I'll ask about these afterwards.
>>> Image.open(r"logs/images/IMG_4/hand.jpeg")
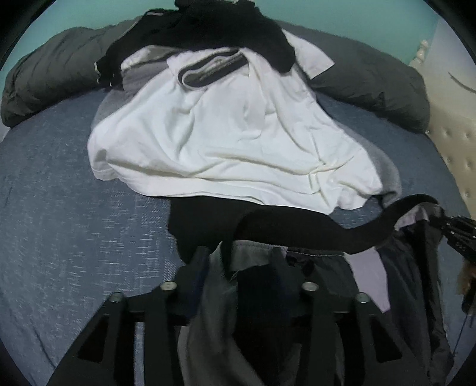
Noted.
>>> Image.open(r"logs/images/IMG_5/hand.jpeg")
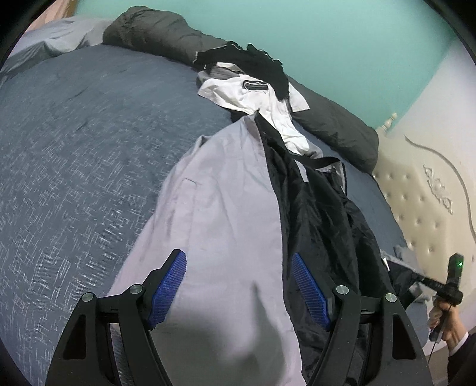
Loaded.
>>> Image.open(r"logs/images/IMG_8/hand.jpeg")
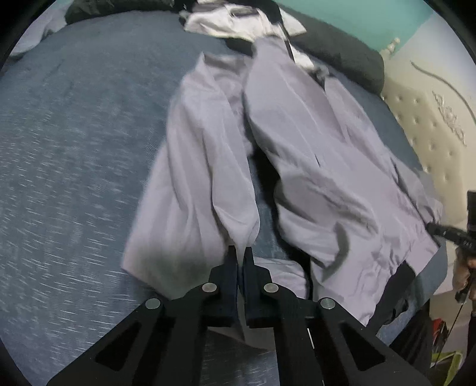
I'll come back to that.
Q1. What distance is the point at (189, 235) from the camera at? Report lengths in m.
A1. around 0.139 metres

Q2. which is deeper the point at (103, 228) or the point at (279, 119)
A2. the point at (279, 119)

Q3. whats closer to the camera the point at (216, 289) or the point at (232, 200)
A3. the point at (216, 289)

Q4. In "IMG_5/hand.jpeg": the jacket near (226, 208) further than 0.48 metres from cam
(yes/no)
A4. no

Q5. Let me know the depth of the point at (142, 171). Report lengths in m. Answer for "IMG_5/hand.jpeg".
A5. around 0.231 metres

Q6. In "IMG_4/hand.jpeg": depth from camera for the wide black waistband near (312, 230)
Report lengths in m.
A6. around 0.162 metres

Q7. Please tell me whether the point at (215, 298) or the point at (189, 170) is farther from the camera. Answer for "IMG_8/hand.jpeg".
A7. the point at (189, 170)

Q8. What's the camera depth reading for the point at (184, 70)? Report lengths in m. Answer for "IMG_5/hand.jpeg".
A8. around 0.597 metres

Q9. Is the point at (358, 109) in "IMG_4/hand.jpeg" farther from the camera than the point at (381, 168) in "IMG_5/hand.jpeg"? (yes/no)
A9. no

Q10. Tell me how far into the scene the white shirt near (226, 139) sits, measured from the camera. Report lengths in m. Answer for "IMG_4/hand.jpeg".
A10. around 0.210 metres

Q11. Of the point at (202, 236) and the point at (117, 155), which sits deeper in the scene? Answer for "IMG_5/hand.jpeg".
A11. the point at (117, 155)

